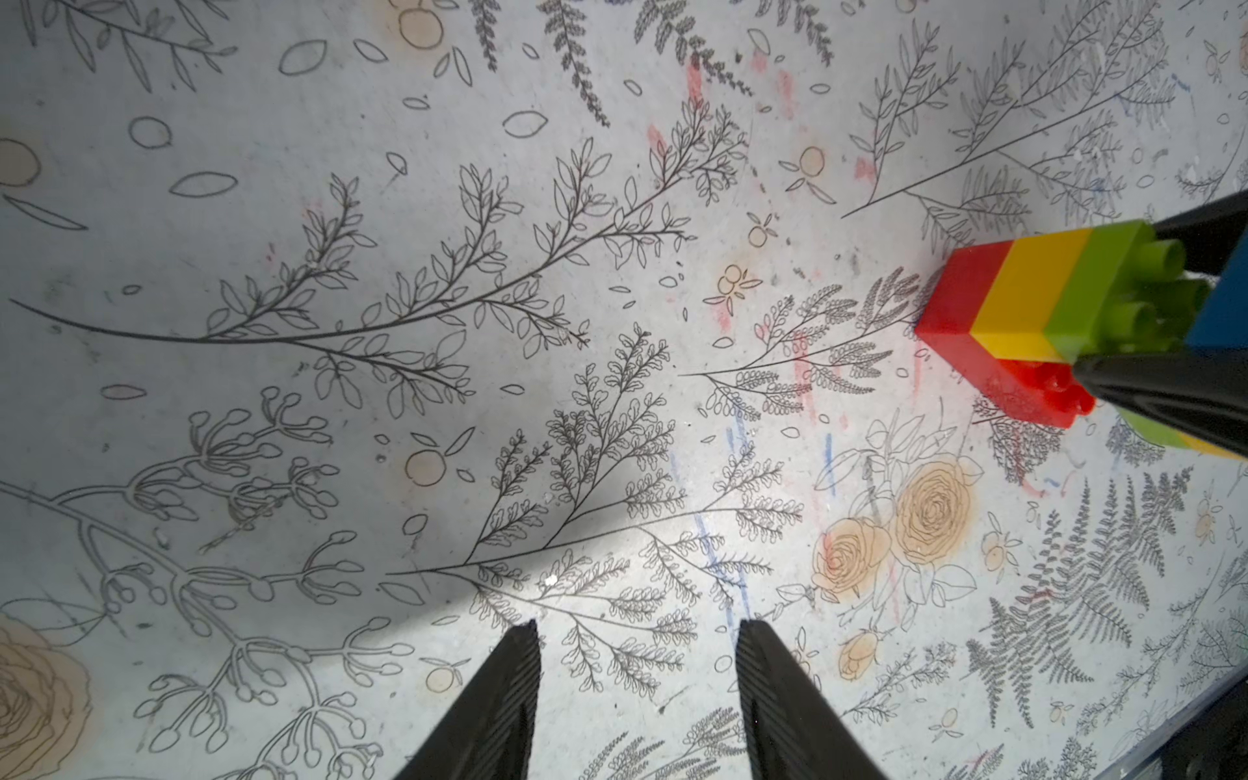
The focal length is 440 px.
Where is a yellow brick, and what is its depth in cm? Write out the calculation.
Location: (1042, 258)
Edge pixels: (1015, 359), (1040, 236)
Apparent span = sqrt((1040 - 1015)^2 + (359 - 236)^2) = 126 px
Actual span ≈ 3.4 cm
Depth = focal length * actual span / apparent span = 440 * 3.4 / 126 = 11.9 cm
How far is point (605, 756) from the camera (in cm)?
13.6
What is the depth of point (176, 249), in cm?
8.9
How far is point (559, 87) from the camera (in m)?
0.11
